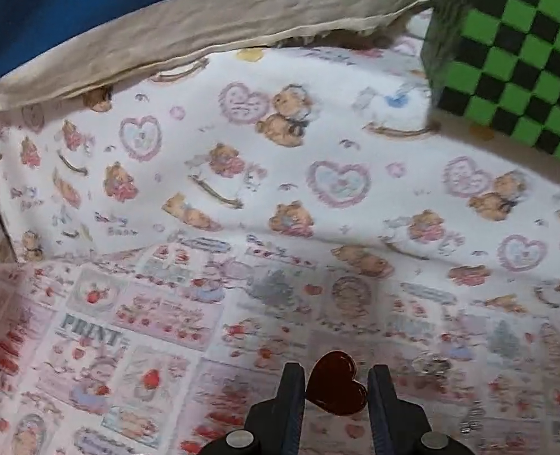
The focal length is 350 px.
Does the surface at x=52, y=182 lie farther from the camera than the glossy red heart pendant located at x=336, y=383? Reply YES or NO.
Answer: YES
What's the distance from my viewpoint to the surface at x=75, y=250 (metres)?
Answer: 0.307
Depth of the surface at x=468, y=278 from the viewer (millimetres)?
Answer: 224
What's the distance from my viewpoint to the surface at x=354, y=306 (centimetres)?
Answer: 22.1
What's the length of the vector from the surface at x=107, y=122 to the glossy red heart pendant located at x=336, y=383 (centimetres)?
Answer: 21.4
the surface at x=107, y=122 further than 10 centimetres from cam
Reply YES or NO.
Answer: YES
